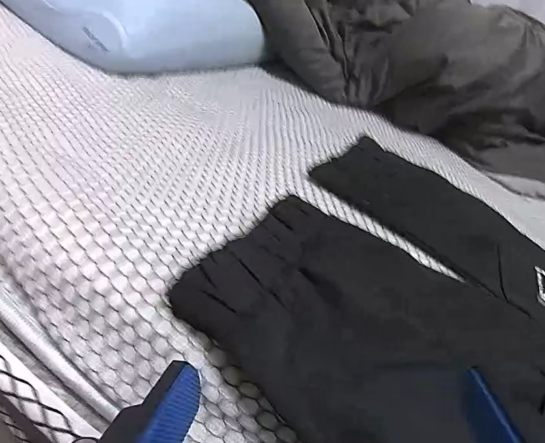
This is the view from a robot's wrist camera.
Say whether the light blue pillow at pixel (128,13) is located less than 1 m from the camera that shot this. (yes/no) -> yes
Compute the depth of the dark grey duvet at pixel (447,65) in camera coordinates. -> 0.596 m
